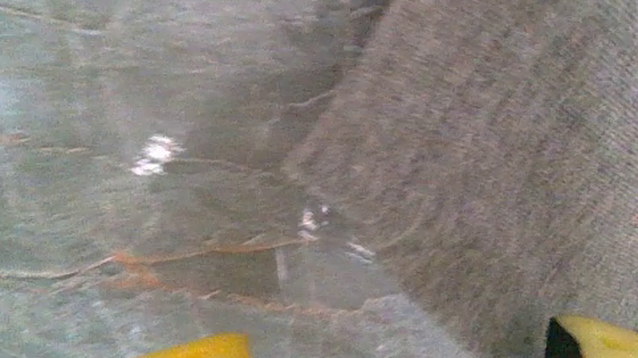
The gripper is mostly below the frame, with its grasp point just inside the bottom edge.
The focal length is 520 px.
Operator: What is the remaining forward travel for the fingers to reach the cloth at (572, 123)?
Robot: 1.7 cm.
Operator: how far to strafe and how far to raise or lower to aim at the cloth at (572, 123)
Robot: 3.1 cm to the right; 3.6 cm up.
